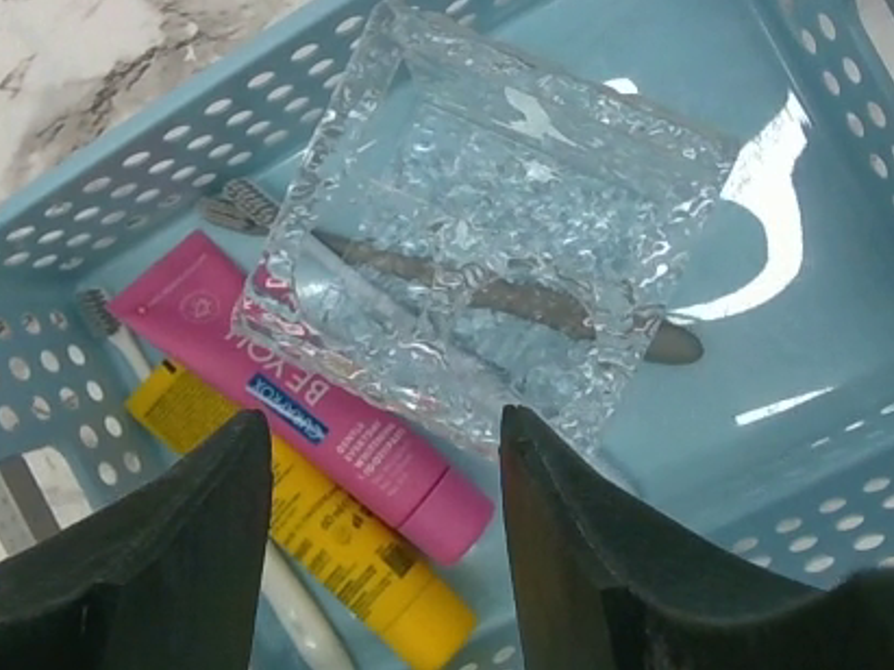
1. If the soft pink tube were dragged vertically to the bottom of the photo, would the bottom-right quarter contain it?
No
2. Because of the soft pink tube, which side of the frame is the risky lane, right or left?
Left
3. If the perforated light-blue plastic tray at (892, 401) were pushed directly toward the centre of the photo, which way would it move in the image, left or right?
Left
